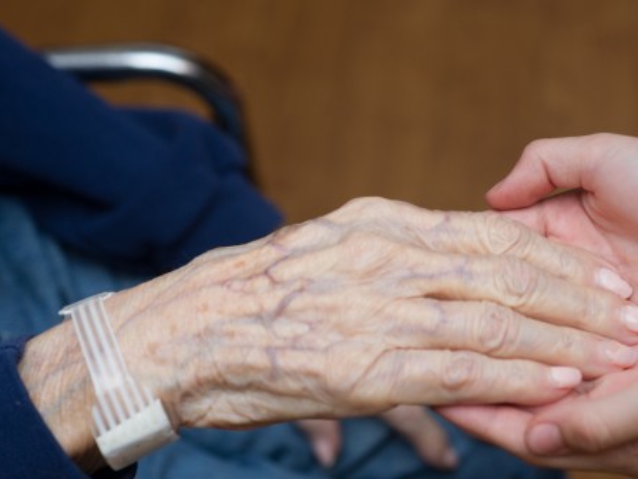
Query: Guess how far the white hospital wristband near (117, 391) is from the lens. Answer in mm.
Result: 531 millimetres
